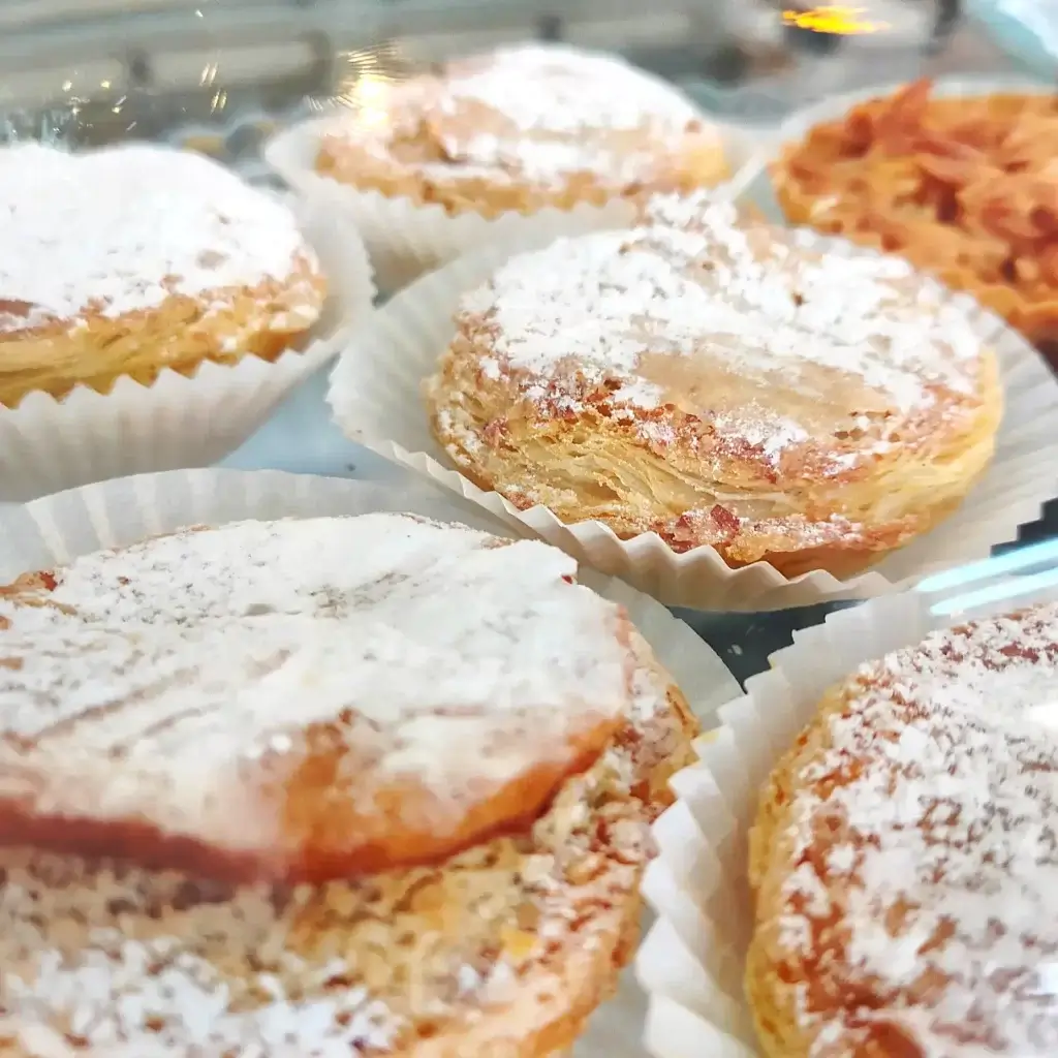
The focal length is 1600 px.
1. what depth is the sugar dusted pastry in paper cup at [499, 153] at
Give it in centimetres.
approximately 30.5 cm
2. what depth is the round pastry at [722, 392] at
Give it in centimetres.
approximately 23.9 cm
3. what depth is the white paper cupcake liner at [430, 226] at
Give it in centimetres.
approximately 30.3 cm
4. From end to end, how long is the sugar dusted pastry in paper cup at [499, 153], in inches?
approximately 3.4 in
